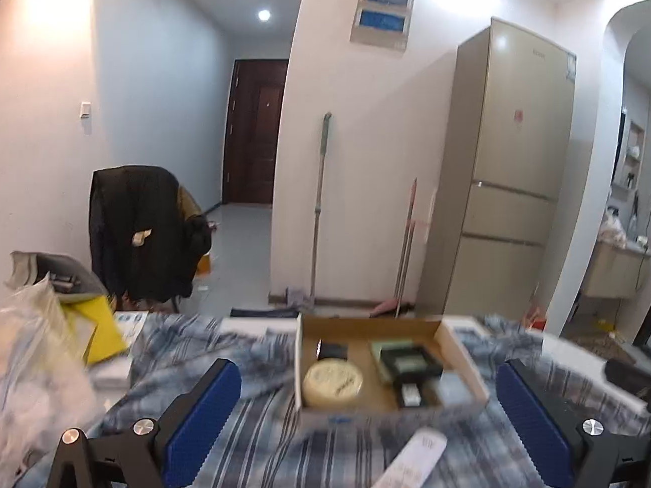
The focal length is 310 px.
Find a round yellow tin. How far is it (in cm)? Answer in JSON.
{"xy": [332, 381], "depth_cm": 33.3}
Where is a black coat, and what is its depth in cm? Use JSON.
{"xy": [139, 229], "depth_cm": 111.2}
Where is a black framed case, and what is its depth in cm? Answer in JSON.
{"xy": [409, 362], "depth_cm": 40.4}
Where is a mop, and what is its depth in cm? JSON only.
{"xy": [319, 209], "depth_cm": 167.4}
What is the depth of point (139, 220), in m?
1.101
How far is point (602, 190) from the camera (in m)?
1.399
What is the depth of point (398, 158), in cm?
163.8
